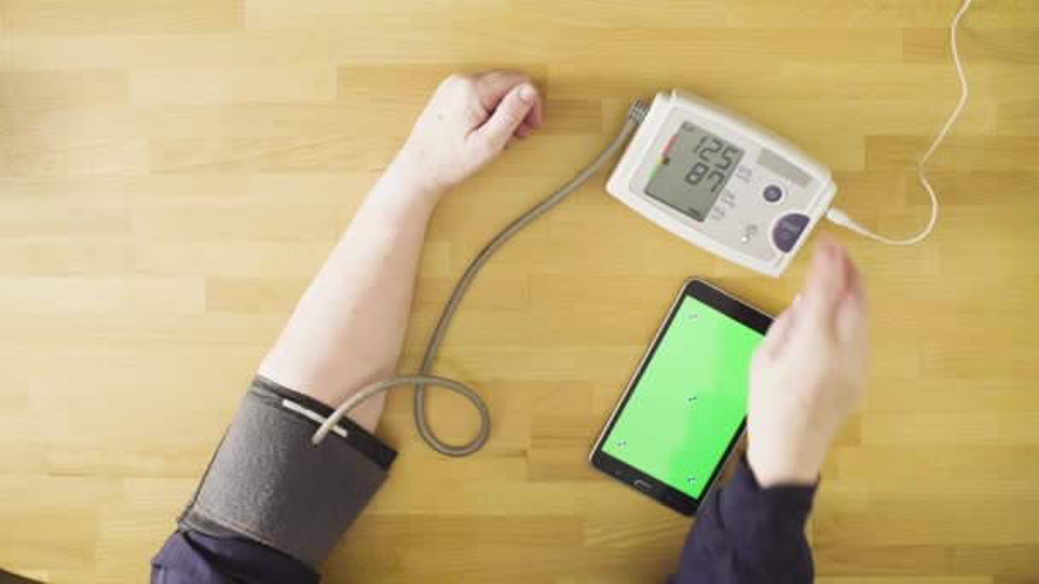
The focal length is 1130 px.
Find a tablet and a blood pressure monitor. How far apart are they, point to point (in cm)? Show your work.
Tablet: at (684, 400), depth ≈ 95.9 cm
Blood pressure monitor: at (722, 183), depth ≈ 91.1 cm
Gap in the image plane ≈ 18.1 cm
Depth gap = 95.9 - 91.1 = 4.8 cm
Distance = √(gap in the image plane² + depth gap²) = √(18.1² + 4.8²) = 18.7 cm
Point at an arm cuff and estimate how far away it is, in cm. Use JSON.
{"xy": [287, 477], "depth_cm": 90.4}
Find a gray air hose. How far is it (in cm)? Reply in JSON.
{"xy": [451, 306], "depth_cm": 94.7}
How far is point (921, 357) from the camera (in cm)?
96.0
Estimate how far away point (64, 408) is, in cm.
97.7
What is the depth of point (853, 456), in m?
0.969
